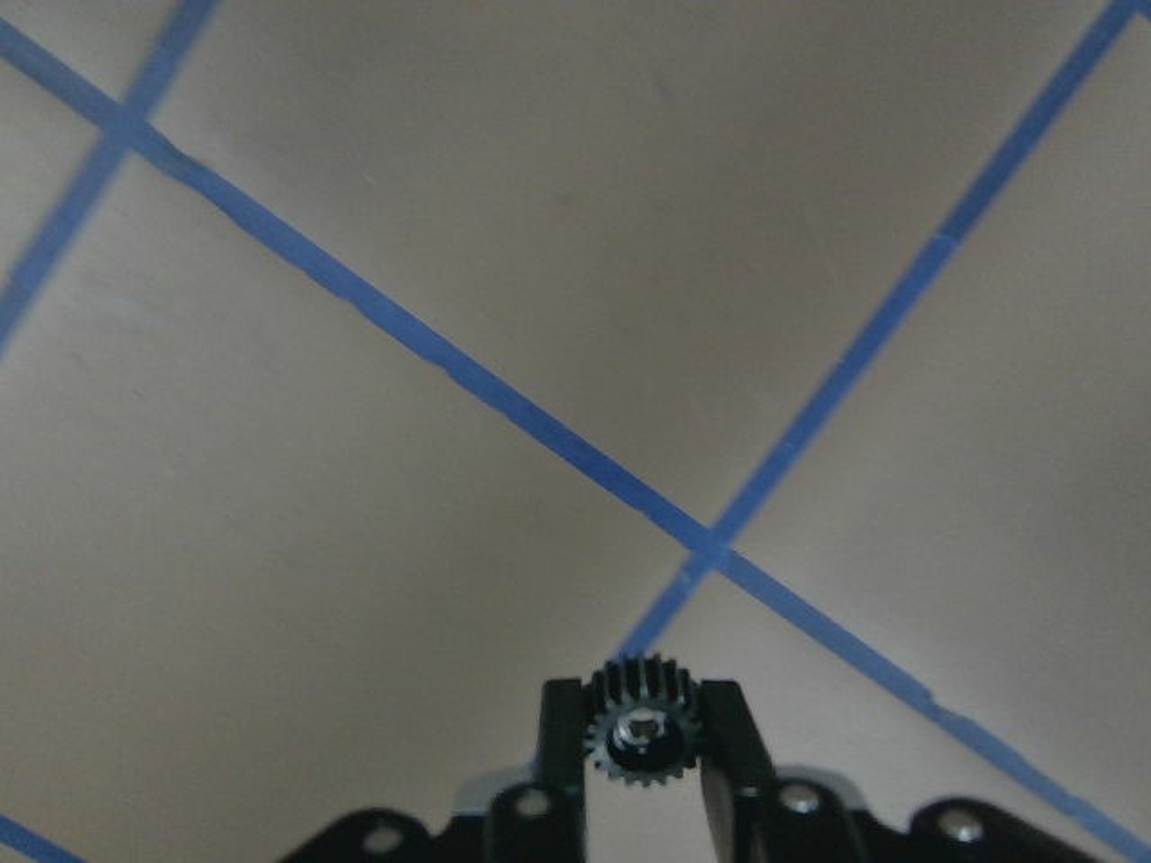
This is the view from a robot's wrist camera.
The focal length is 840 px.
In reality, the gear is 2 cm wide.
